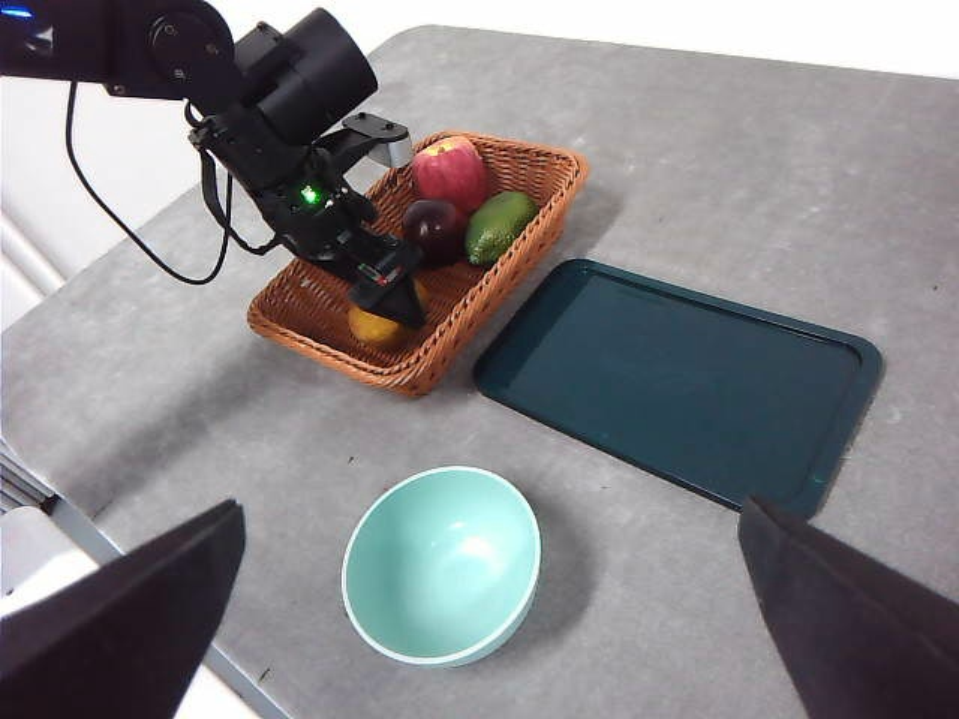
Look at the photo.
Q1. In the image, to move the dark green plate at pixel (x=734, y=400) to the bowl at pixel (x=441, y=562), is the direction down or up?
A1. down

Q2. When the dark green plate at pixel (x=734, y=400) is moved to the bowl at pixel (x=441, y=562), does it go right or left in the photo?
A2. left

